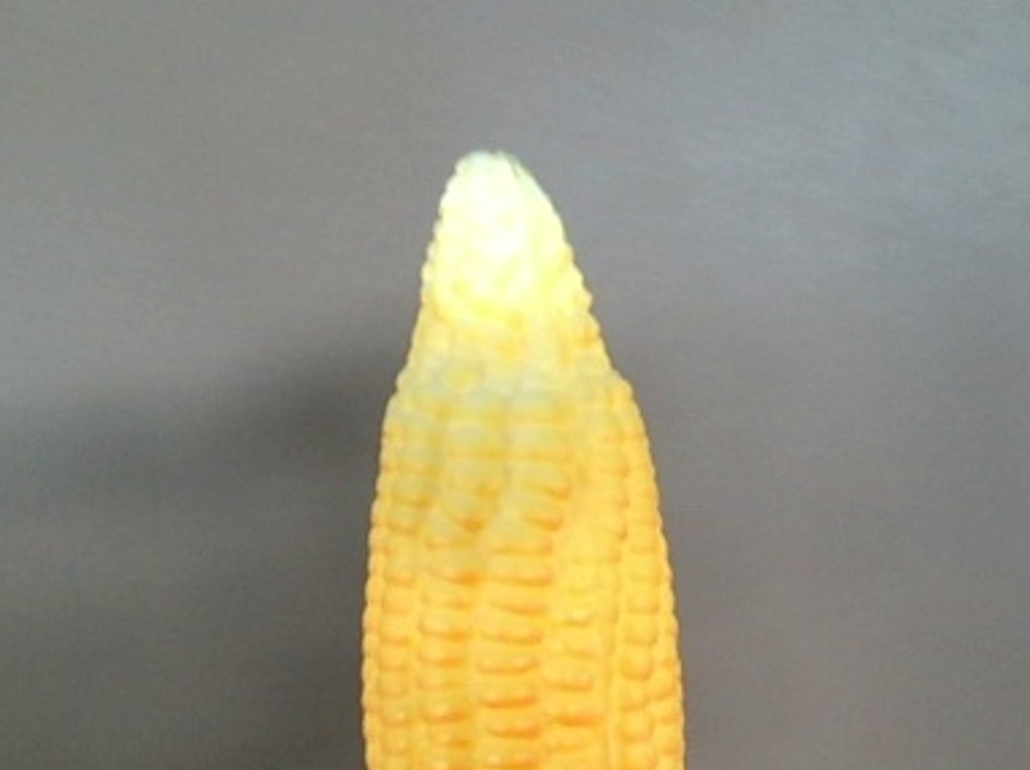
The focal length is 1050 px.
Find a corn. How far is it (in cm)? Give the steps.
Position in the image: (520, 655)
Opposite edges: (363, 661), (677, 661)
Apparent span = 677 − 363 = 314 px
Real span ≈ 4.1 cm
Depth = focal length × real span / apparent span = 1050 × 4.1 / 314 = 13.7 cm
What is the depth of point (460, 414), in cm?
12.9
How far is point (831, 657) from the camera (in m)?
0.301
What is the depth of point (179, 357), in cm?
28.2
